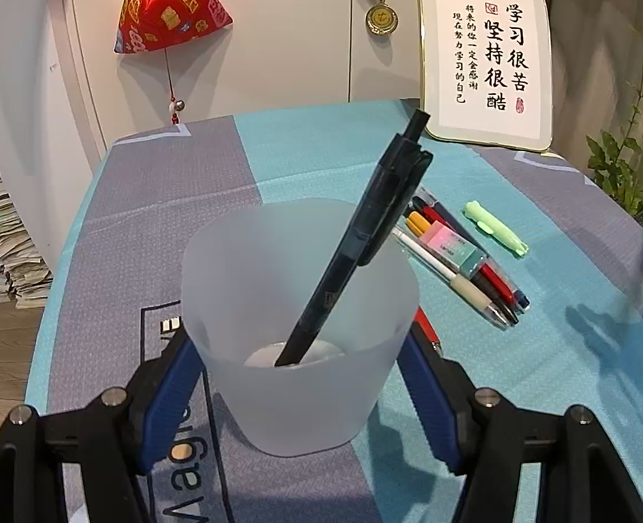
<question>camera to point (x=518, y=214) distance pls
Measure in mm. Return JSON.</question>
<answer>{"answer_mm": 285}</answer>
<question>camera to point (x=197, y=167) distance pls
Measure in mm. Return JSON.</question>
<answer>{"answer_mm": 328}</answer>
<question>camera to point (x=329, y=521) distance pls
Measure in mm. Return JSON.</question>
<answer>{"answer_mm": 123}</answer>
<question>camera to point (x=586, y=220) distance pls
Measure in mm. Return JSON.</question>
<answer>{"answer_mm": 284}</answer>
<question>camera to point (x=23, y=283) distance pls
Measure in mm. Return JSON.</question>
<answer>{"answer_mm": 745}</answer>
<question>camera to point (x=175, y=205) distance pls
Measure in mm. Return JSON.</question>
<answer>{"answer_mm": 282}</answer>
